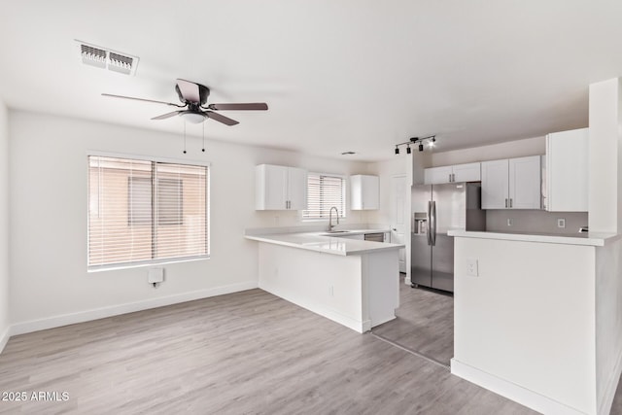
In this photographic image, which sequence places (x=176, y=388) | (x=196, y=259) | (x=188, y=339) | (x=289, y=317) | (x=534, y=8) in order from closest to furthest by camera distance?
(x=534, y=8), (x=176, y=388), (x=188, y=339), (x=289, y=317), (x=196, y=259)

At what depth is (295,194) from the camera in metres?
5.27

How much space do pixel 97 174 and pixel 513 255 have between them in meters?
4.59

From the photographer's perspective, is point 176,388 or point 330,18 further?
point 176,388

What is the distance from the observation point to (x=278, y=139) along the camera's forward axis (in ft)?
15.2

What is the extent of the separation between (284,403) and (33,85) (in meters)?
3.40

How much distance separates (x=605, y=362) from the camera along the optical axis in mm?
2076

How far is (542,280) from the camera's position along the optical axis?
2010 millimetres

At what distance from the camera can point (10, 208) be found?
127 inches

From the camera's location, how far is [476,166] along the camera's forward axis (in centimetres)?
489

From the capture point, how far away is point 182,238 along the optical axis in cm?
446

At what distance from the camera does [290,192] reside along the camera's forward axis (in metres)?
5.20

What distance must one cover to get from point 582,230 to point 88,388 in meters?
4.30

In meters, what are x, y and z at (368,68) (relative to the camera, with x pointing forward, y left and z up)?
(2.30, -0.45, 1.09)

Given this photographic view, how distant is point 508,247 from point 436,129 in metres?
2.35

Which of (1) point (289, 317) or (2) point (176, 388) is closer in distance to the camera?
(2) point (176, 388)

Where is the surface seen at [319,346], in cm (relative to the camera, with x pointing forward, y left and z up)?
(296, -8, -140)

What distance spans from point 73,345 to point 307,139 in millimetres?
3797

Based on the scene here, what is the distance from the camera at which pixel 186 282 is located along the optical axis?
4422mm

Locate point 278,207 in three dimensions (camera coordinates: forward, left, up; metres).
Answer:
(5.04, 0.56, 0.00)

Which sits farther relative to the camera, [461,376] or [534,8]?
[461,376]

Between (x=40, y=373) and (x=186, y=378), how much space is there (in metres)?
1.27

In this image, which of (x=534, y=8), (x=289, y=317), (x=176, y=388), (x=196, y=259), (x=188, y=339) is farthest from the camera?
(x=196, y=259)
